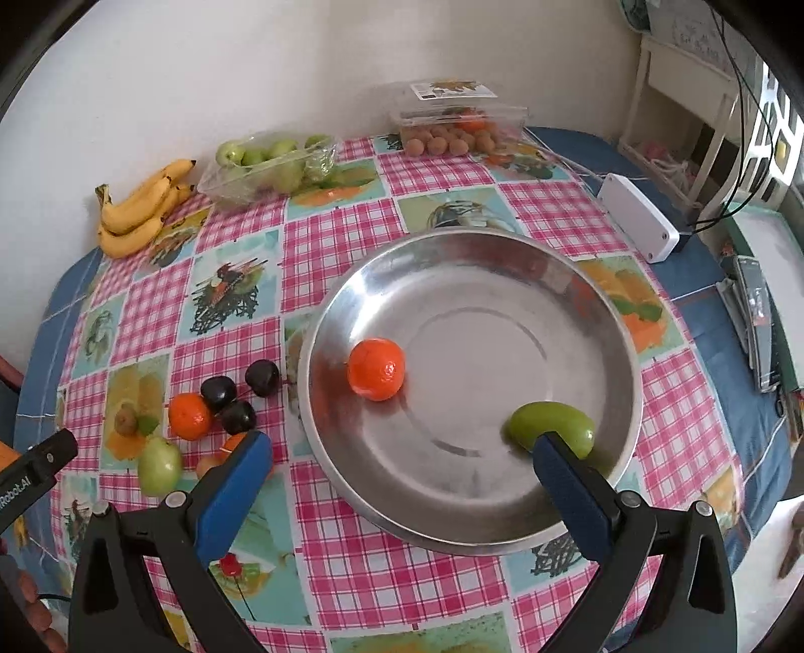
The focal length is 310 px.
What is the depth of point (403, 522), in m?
0.144
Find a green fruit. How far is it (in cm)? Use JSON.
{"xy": [537, 418], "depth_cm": 16.6}
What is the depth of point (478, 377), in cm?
20.9
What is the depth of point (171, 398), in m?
0.218
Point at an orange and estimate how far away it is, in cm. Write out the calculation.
Location: (375, 368)
Opposite edges: (376, 338), (376, 401)
Size in the image = 401 - 338 = 63 px
Physical size ≈ 3.8 cm
Distance from the camera = focal length · physical size / size in the image = 310 · 3.8 / 63 = 18.7 cm
